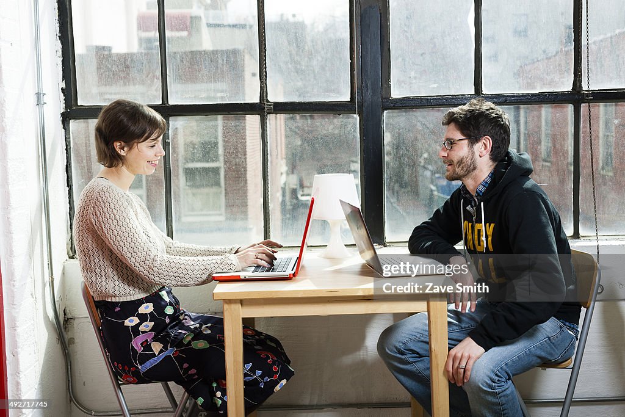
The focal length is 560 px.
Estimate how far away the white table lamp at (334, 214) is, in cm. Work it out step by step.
Edge pixels: (334, 173), (338, 259)
Physical size: about 36.7 cm
Size in the image = sqrt((338 - 334)^2 + (259 - 173)^2) = 86 px
Distance = focal length * physical size / size in the image = 560 * 36.7 / 86 = 239.0 cm
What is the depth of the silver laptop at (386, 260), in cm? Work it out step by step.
Edge pixels: (340, 202), (446, 272)
Physical size: about 48.0 cm
Size in the image = sqrt((446 - 340)^2 + (272 - 202)^2) = 127 px
Distance = focal length * physical size / size in the image = 560 * 48.0 / 127 = 211.7 cm
